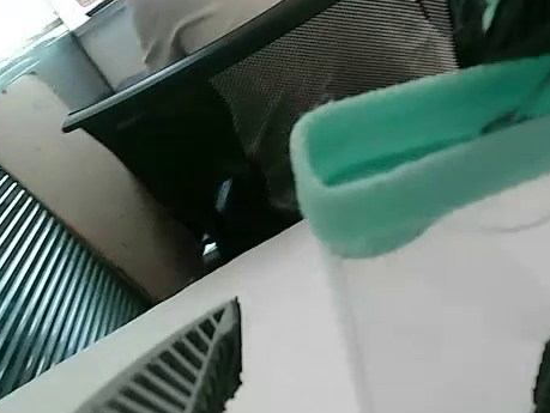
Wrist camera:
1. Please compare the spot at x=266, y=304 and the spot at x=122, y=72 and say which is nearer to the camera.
The spot at x=266, y=304.
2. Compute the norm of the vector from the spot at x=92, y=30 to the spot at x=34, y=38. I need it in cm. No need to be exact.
39 centimetres.
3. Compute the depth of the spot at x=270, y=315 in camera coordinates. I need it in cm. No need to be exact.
45 centimetres.
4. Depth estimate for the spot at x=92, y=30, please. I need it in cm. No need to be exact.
189 centimetres.
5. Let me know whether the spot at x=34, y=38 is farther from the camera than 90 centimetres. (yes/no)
Yes.
